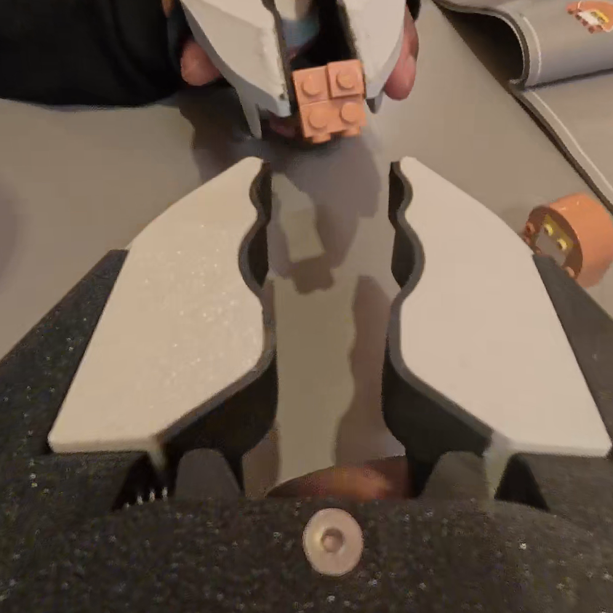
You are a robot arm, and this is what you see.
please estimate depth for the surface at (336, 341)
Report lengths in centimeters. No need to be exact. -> Close to 20 cm.
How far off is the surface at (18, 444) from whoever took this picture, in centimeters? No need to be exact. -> Around 7 cm.
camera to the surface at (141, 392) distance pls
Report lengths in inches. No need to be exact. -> It's about 3 in away.
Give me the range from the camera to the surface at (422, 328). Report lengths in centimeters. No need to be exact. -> 8 cm or so.
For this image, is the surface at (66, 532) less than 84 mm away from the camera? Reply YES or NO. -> YES
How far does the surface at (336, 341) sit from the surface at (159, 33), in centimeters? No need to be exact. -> Somewhere around 19 cm.
